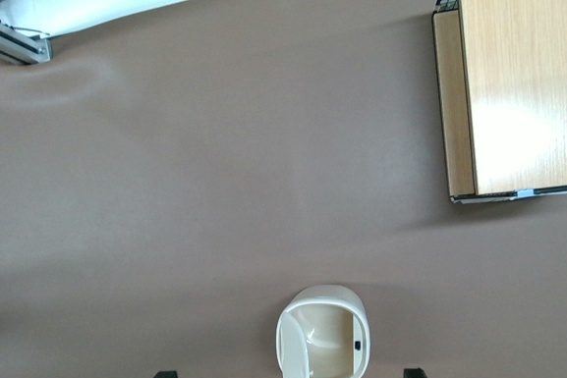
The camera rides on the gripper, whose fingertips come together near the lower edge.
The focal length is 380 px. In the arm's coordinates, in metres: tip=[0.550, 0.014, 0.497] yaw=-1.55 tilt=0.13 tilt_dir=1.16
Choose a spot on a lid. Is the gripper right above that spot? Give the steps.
Lid: pixel (293, 362)
Spot straight below the gripper: (351, 245)
Gap right in the picture ~ -0.078 m
Gap up in the picture ~ -0.153 m
Picture right, in the arm's axes = (cos(yaw), sin(yaw)) = (cos(-1.55), sin(-1.55)) = (0.021, -1.000)
Picture up, in the arm's axes = (-sin(yaw), cos(yaw)) = (1.000, 0.021)
Move = gap right * picture right + gap up * picture up = -0.078 * (0.021, -1.000) + (-0.153) * (1.000, 0.021) = (-0.155, 0.075) m
Target = tip + move = (0.550, 0.014) + (-0.155, 0.075) = (0.395, 0.089) m
Distance to move = sqrt((-0.155)**2 + 0.075**2) = 0.172 m
Lined up (within 0.02 m)? 0.172 >= 0.02, so no
